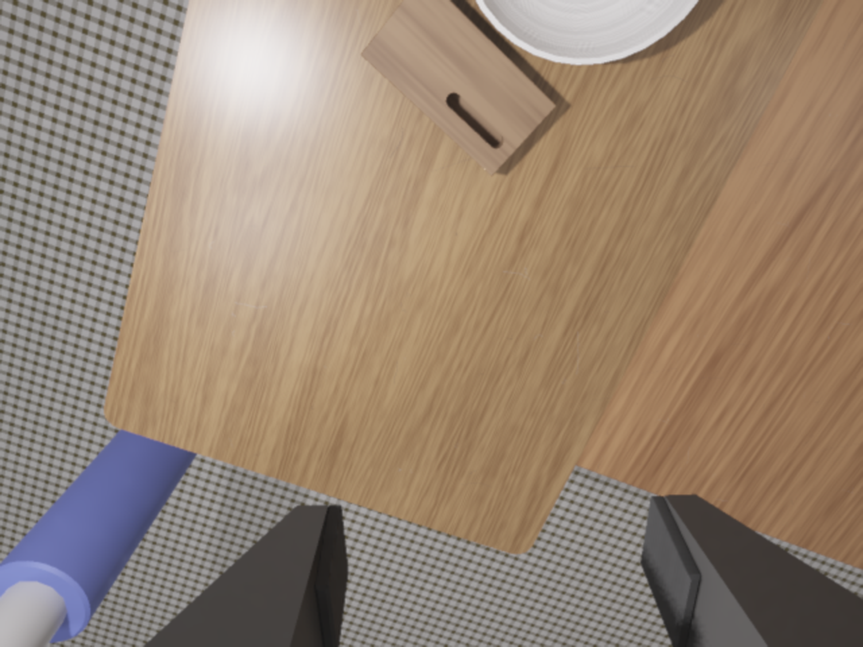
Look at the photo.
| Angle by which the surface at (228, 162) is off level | 0 degrees |
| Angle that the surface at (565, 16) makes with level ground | 31 degrees |
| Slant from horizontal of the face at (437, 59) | 0 degrees |
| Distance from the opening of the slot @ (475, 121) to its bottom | 1.7 centimetres |
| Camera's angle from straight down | 22 degrees |
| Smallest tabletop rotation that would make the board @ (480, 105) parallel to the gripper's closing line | 43 degrees |
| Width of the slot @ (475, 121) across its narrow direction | 0.9 centimetres |
